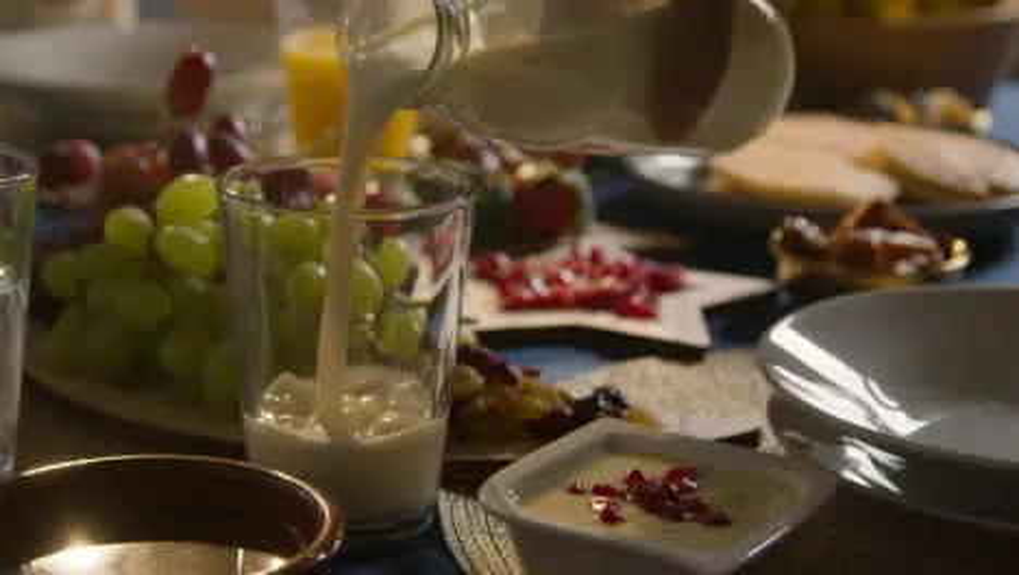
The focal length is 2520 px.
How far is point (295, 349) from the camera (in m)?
0.885
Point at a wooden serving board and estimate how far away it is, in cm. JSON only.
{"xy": [658, 329], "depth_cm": 106.0}
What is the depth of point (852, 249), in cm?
111.2
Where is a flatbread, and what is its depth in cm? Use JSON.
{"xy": [800, 177], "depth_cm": 125.1}
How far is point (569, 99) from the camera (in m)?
0.866
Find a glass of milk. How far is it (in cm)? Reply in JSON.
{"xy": [382, 329], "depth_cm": 88.7}
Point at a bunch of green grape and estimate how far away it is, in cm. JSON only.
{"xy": [186, 297], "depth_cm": 96.5}
